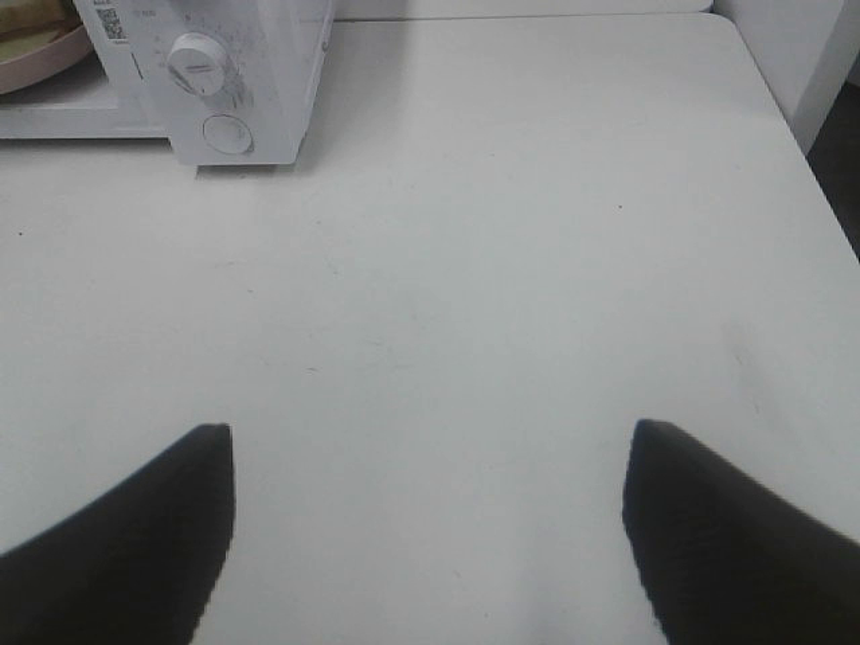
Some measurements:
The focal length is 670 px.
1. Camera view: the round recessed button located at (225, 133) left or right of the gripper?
Left, that's it.
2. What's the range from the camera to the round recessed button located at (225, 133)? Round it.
Depth: 50 cm.
